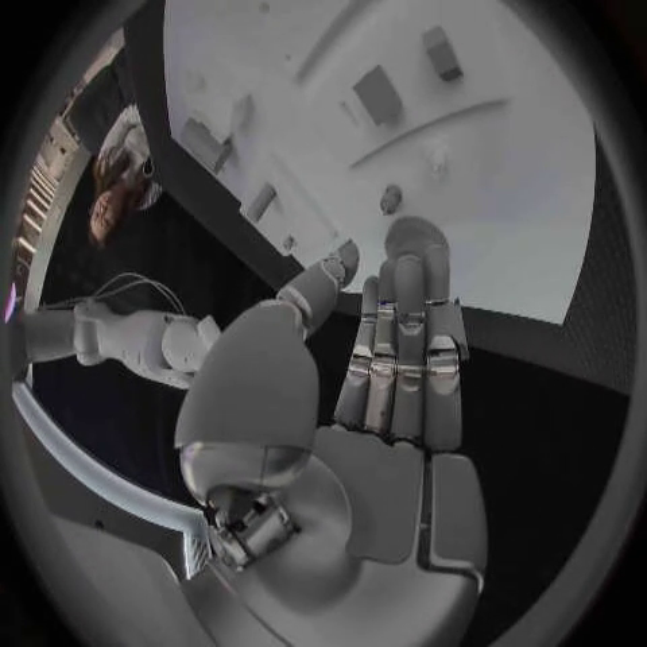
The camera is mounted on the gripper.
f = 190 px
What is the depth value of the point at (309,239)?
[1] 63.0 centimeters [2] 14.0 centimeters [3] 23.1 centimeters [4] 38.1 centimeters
[3] 23.1 centimeters

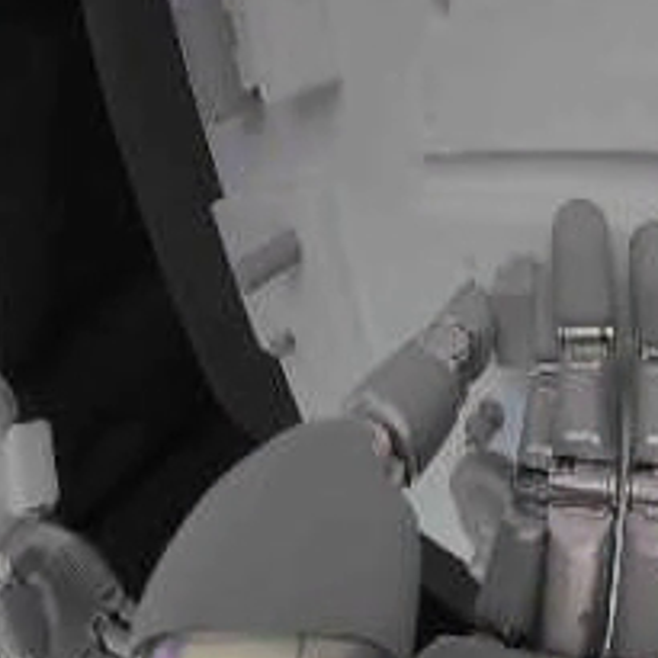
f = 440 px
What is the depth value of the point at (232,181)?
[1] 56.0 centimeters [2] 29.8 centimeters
[2] 29.8 centimeters

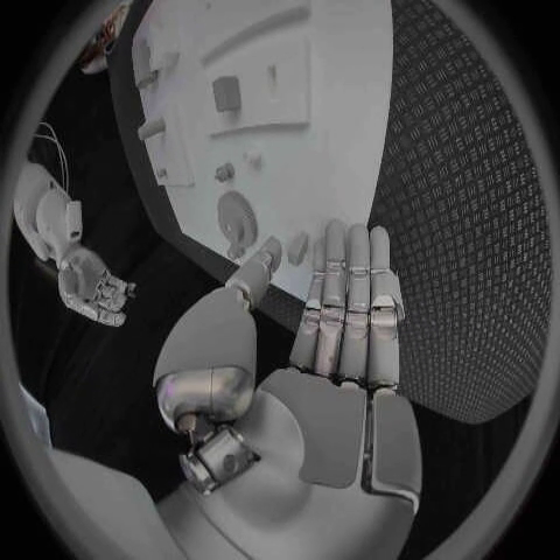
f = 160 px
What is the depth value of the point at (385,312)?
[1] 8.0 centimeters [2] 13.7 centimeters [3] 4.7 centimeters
[1] 8.0 centimeters

